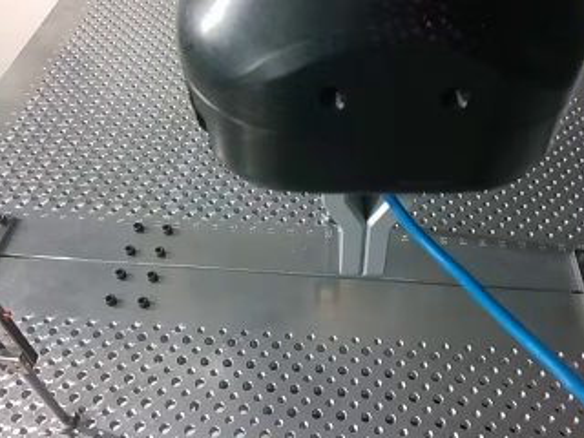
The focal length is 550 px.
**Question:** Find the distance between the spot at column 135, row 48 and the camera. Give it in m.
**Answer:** 0.815

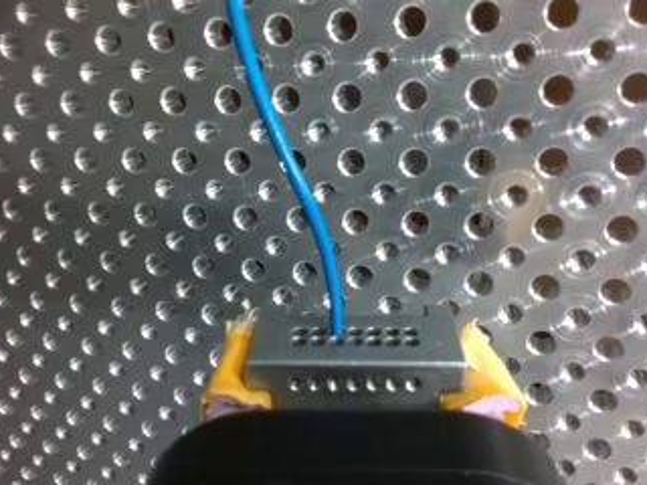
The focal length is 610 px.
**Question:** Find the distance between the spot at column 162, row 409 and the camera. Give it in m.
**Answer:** 0.263

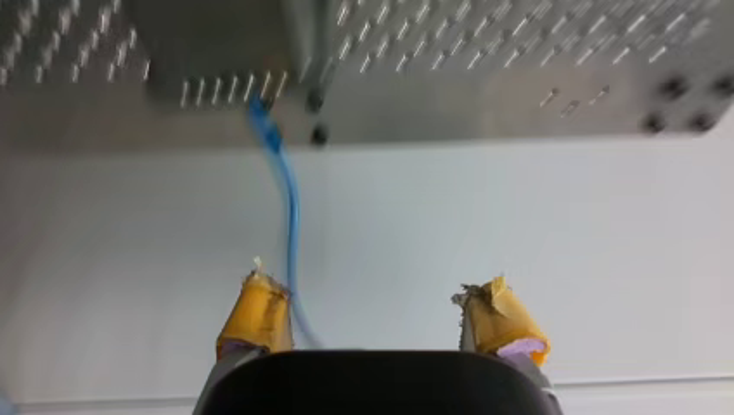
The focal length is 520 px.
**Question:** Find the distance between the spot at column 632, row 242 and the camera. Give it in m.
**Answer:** 0.518

